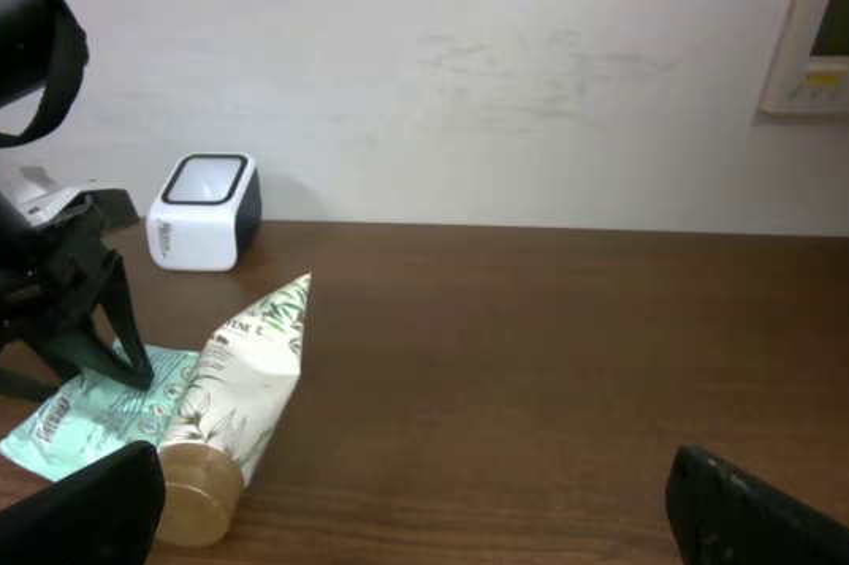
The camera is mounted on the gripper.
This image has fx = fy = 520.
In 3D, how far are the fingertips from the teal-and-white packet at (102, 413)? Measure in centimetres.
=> 27.7 cm
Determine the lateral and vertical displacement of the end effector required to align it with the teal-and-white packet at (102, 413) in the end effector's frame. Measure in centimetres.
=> left by 18.3 cm / down by 12.3 cm
